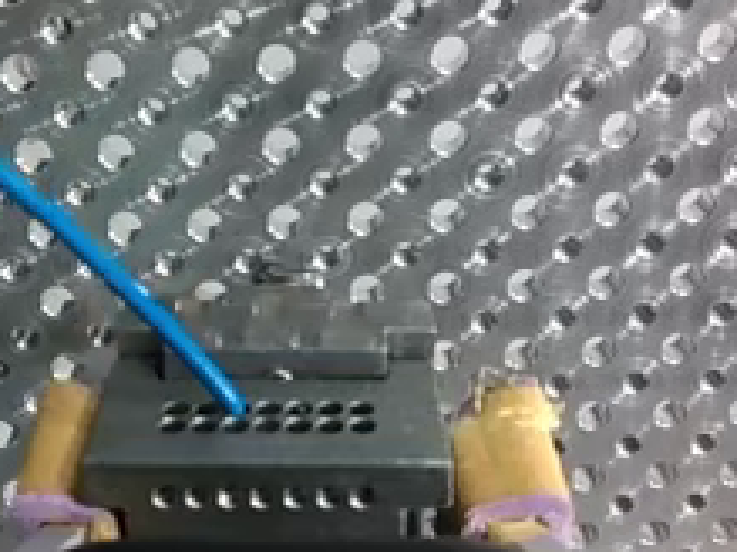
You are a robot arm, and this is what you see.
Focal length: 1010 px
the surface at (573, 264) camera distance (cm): 27
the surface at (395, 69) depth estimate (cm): 25
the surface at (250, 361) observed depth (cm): 13
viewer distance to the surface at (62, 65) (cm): 24
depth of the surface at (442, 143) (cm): 26
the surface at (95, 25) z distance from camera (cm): 24
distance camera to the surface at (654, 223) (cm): 27
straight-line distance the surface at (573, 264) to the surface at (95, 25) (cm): 14
